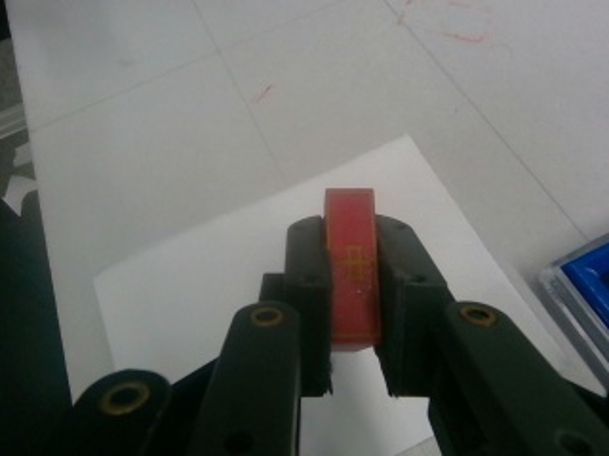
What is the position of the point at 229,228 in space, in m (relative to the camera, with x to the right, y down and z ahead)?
(-0.031, 0.000, 0.173)

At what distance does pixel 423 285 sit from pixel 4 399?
0.167 meters

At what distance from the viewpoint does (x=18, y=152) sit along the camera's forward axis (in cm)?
96.7

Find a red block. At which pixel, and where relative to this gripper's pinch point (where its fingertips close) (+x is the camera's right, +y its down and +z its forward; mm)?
[354,272], offset (1, 3, -23)

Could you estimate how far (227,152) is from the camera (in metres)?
0.190

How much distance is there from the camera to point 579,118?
174 millimetres

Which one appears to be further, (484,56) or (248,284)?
(484,56)

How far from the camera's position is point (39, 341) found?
16.7 centimetres

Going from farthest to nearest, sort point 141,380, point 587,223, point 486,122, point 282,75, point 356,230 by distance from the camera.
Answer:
point 282,75 > point 486,122 > point 587,223 > point 356,230 > point 141,380

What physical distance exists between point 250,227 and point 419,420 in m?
0.095

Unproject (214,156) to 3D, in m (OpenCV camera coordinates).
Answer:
(-0.041, -0.033, 0.190)

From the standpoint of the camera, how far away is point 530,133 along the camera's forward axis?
17.4cm

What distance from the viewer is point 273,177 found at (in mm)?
182

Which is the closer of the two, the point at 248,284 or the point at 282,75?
the point at 248,284

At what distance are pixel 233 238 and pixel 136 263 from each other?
42 mm

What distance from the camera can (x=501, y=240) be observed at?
6.17 inches

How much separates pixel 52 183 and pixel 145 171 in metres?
0.046

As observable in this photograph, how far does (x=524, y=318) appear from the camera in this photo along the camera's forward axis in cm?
14.3
